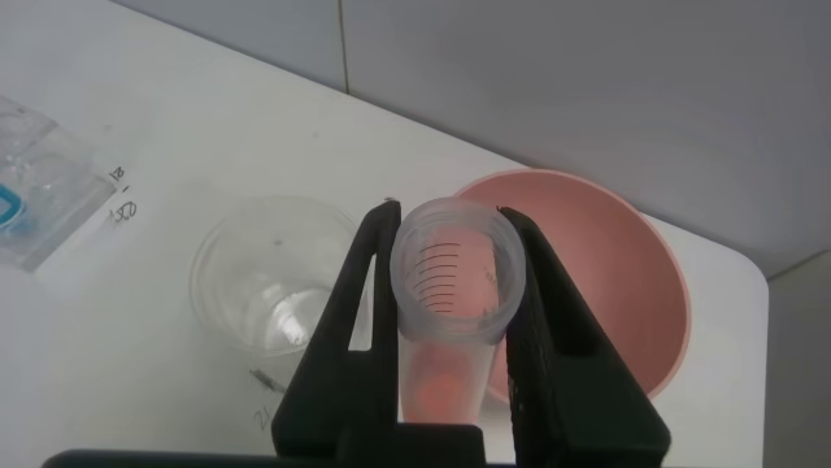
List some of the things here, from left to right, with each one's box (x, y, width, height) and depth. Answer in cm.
- clear plastic bag: [0, 96, 116, 176], 29.7 cm
- pink bowl: [457, 169, 234, 233], 27.0 cm

